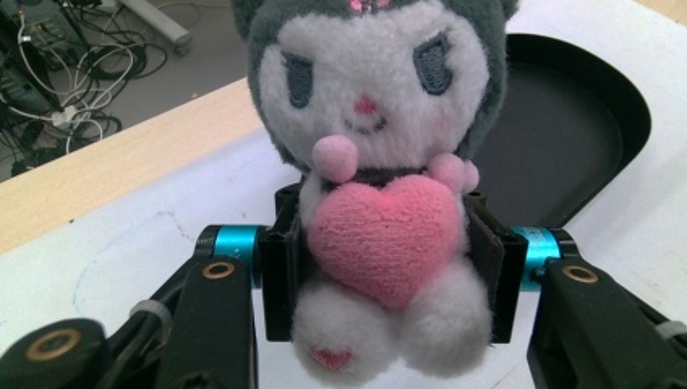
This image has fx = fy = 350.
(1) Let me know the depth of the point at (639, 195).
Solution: The camera is 263 millimeters from the point at (639, 195).
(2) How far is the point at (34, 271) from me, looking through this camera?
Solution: The point at (34, 271) sits about 222 millimeters away.
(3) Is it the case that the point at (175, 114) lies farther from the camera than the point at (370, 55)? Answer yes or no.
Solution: Yes.
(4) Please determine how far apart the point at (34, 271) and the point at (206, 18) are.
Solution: 1515 millimeters or so.
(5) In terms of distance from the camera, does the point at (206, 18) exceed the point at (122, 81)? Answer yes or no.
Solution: Yes.
